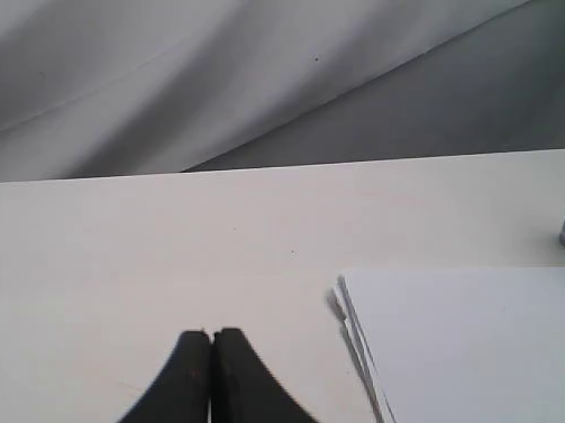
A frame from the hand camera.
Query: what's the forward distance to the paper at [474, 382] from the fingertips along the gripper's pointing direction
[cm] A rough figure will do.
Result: 22 cm.
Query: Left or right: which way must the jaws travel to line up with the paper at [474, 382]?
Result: Right.
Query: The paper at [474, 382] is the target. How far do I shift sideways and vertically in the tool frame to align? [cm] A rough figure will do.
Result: Right 18 cm and down 14 cm.
